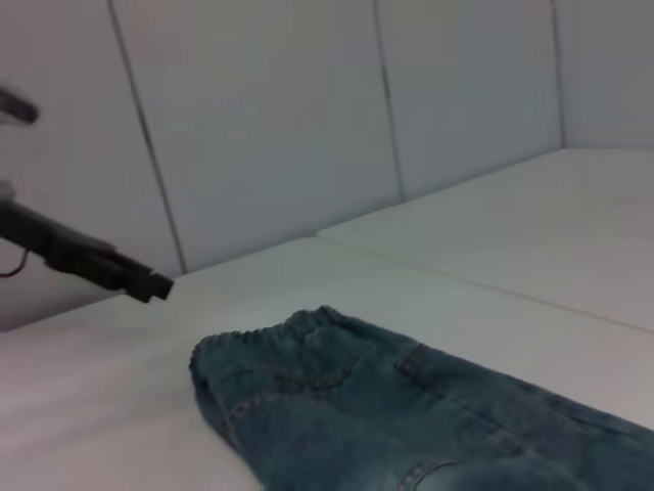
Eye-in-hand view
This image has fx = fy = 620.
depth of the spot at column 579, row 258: 667 millimeters.
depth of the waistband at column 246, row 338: 534 millimeters.
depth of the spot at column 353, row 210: 1005 millimeters.
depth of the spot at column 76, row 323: 746 millimeters.
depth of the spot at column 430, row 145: 1063 millimeters.
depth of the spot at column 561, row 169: 1071 millimeters.
